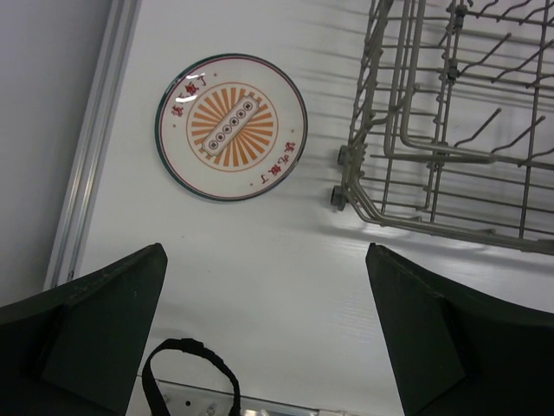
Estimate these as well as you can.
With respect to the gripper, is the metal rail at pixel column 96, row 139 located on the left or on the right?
left

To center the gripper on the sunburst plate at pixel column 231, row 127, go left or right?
left

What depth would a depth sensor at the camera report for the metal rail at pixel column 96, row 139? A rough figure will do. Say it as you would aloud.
forty-seven centimetres

